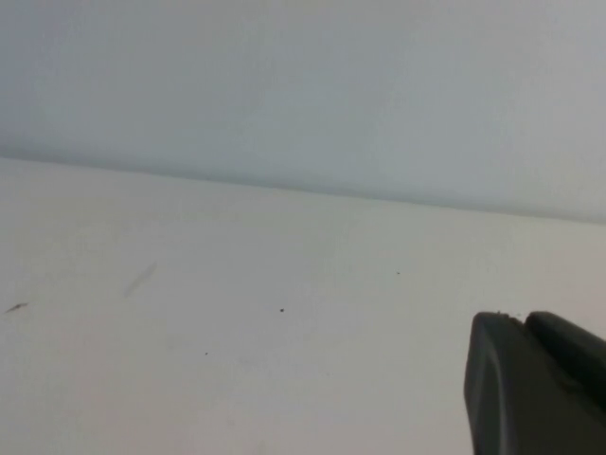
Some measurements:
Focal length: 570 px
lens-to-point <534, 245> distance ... 26.6 inches
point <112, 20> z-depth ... 26.9 inches
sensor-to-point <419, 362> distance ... 18.2 inches
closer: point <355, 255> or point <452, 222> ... Point <355, 255>
